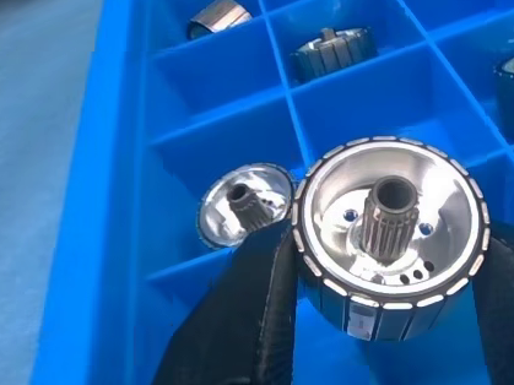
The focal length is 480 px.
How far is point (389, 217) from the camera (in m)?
0.09
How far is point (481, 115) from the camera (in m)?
0.14
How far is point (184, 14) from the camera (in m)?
0.23
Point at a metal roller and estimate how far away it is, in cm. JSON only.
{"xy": [389, 232], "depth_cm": 9.3}
